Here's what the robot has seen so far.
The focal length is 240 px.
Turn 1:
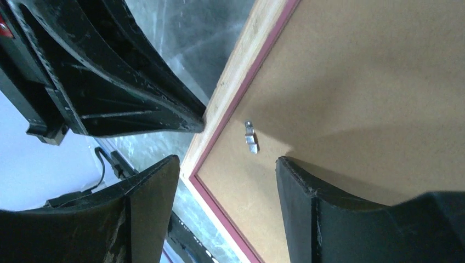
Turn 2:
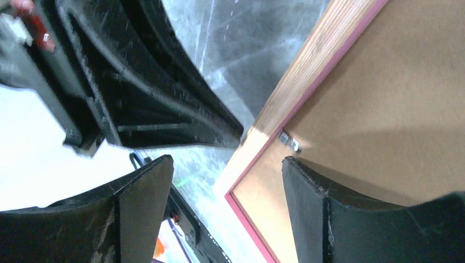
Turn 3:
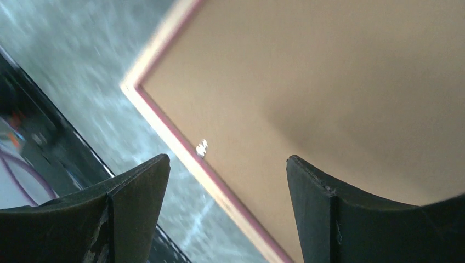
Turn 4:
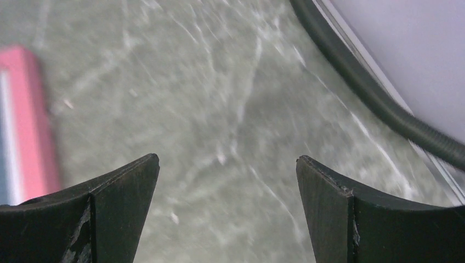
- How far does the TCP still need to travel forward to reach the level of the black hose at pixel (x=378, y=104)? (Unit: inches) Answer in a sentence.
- The black hose at pixel (x=378, y=104) lies ahead of the gripper tips, along the gripper axis, by 4.2 inches.
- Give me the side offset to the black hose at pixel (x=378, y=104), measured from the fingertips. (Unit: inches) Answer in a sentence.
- Lining my fingers up with the black hose at pixel (x=378, y=104) takes a sideways move of 6.3 inches to the right.
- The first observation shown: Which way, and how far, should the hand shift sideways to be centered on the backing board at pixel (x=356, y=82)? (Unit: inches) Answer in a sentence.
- Compared with the fingertips, the backing board at pixel (x=356, y=82) sits off to the side by 2.4 inches to the right.
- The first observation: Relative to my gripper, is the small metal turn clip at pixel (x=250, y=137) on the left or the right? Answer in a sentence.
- To grasp the small metal turn clip at pixel (x=250, y=137), the jaws have to slide right.
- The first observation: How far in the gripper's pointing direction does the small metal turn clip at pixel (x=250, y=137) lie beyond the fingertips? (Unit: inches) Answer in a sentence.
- The forward offset of the small metal turn clip at pixel (x=250, y=137) from the gripper's fingertips along the tool axis is 0.7 inches.
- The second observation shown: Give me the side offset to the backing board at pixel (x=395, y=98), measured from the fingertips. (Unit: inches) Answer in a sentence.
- For the fingers to line up with the backing board at pixel (x=395, y=98), the hand should shift 2.8 inches to the right.
